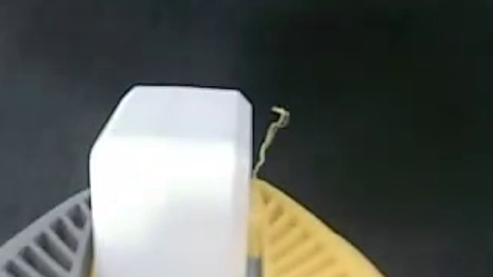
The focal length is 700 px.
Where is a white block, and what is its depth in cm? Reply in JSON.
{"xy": [171, 154], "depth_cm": 9.8}
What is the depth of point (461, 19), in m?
0.14
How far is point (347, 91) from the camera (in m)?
0.14
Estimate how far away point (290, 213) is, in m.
0.12
